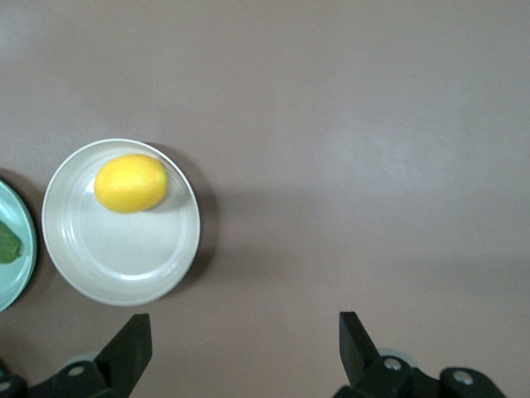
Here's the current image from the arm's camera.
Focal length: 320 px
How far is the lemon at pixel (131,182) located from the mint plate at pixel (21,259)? Around 8.4 inches
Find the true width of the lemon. Around 3.0 inches
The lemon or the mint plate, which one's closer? The lemon
